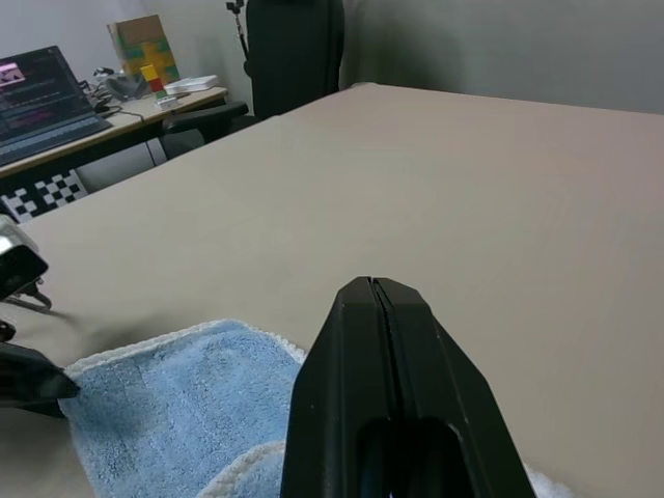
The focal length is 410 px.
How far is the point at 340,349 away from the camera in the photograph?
2.61 inches

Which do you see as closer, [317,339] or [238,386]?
[317,339]

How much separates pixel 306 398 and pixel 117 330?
27.1 centimetres

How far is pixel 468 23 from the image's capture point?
2.642ft

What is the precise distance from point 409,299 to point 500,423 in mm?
26

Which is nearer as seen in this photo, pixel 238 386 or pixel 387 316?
pixel 387 316

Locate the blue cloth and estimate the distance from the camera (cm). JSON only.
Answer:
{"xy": [177, 406], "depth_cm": 22.3}

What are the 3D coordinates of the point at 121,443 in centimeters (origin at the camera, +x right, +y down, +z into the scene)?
(-10.7, 10.2, 21.1)

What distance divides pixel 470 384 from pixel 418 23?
93.4cm

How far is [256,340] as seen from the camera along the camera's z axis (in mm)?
248

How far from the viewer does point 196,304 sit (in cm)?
29.6

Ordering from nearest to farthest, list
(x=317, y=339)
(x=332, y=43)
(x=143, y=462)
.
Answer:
(x=317, y=339)
(x=143, y=462)
(x=332, y=43)

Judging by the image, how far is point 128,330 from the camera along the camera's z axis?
11.26 inches

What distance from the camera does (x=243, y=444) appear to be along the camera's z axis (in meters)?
0.193

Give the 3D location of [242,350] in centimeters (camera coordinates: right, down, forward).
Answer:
(-5.0, 6.0, 24.4)

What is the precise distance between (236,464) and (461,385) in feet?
0.504

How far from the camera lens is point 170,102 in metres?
1.289

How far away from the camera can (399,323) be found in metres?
0.072

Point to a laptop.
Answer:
[42, 93]
